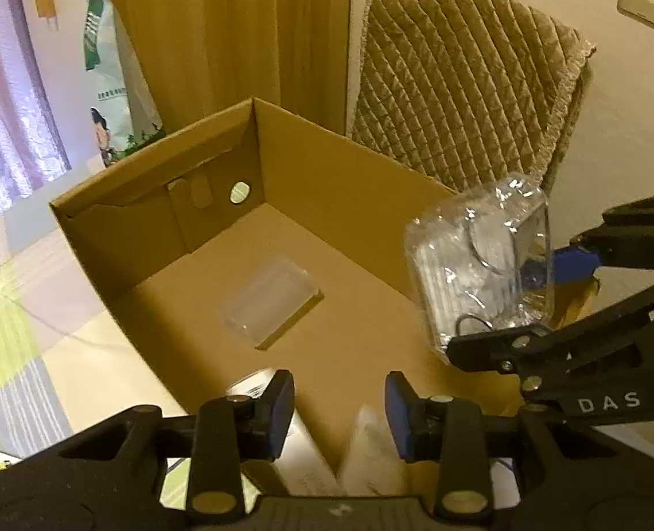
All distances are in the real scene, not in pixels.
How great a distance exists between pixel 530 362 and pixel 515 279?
5.2 cm

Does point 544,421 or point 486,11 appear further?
point 486,11

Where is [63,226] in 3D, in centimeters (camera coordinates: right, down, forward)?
(-20.7, -3.1, 29.0)

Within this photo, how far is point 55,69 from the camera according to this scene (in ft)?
2.709

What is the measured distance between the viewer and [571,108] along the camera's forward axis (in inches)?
21.71

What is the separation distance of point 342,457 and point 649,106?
649mm

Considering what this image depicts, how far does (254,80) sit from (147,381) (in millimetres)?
593

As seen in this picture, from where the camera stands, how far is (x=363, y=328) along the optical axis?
1.175 ft

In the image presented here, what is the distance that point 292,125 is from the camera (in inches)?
14.03

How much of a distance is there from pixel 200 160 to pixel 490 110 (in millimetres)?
491

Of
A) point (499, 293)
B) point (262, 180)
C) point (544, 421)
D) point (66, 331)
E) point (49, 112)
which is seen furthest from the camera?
point (49, 112)

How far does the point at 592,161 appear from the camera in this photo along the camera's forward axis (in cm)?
61.4

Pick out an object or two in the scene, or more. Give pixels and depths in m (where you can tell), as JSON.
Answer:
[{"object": "small clear plastic tub", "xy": [272, 305]}, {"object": "open cardboard box", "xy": [149, 168], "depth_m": 0.331}, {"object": "clear plastic bag", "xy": [482, 260]}, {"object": "white carton", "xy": [301, 455], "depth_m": 0.212}, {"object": "quilted chair", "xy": [464, 82], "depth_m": 0.644}]

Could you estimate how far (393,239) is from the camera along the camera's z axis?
0.348 m

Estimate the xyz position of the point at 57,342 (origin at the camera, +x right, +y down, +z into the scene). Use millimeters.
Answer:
(-256, 70, 343)

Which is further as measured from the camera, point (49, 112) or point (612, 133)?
point (49, 112)

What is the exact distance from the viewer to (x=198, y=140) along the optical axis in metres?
0.353

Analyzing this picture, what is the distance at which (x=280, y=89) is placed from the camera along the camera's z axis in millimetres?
785
